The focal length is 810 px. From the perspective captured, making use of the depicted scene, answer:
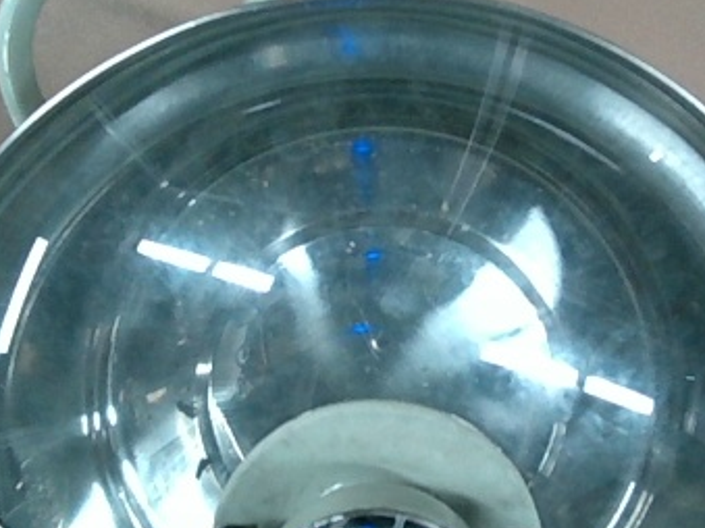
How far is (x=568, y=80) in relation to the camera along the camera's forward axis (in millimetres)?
192

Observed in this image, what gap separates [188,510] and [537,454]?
118mm

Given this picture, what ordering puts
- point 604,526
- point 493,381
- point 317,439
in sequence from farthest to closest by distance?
1. point 493,381
2. point 604,526
3. point 317,439

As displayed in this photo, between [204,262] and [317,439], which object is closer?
[317,439]

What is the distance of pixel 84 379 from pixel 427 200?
0.118 meters

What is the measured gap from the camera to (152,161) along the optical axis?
0.214 metres

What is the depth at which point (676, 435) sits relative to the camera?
24.2 cm

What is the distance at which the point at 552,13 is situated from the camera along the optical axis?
12.22 inches

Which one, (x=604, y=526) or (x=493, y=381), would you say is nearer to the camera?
(x=604, y=526)

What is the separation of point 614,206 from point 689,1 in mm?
131

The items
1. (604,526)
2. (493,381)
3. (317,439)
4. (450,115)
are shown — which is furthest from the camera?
(493,381)

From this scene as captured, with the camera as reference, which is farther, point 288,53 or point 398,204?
point 398,204

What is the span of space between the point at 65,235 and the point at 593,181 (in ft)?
0.465

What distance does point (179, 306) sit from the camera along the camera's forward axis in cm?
26.1

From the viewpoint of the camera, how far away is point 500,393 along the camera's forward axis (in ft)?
0.908

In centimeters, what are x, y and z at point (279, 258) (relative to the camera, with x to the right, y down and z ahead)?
(-2.4, -0.1, 27.2)

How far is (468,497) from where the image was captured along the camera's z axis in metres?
0.159

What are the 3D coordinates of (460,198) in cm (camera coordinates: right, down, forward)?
(3.5, -2.1, 25.9)

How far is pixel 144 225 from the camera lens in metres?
0.234

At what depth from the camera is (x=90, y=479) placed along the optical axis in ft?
0.797

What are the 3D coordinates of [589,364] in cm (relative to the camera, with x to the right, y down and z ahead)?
(7.9, 3.4, 26.3)

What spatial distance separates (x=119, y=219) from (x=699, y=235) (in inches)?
6.19

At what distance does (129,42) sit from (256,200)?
0.354 feet
